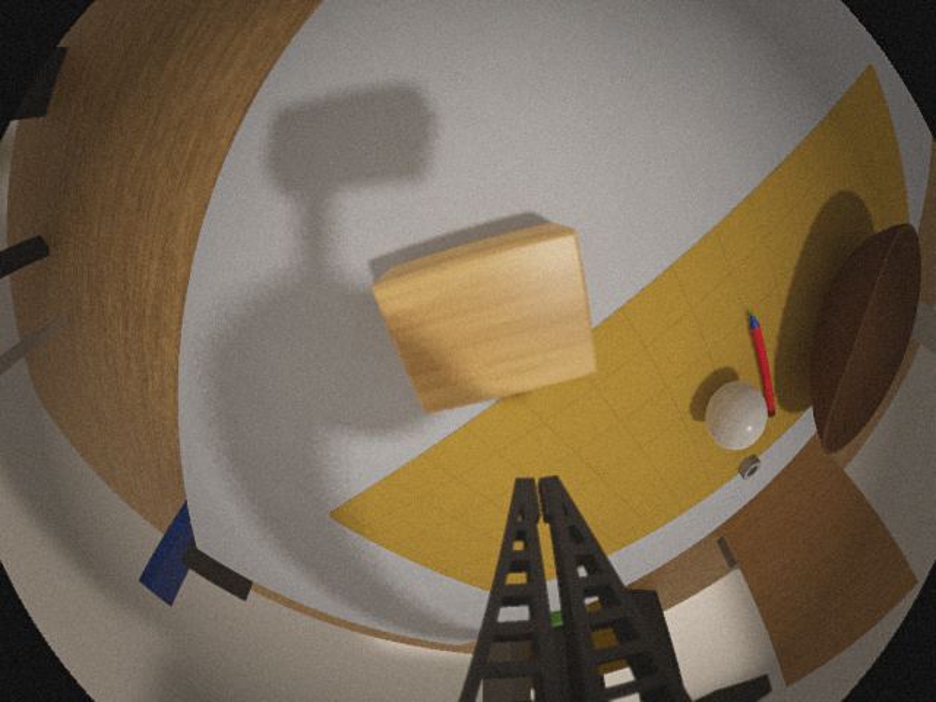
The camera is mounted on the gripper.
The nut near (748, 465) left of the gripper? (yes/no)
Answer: no
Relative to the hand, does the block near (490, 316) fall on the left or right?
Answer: left
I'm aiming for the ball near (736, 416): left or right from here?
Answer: right
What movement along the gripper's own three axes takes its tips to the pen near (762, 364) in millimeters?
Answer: 157 mm right, 13 mm up and 52 mm forward
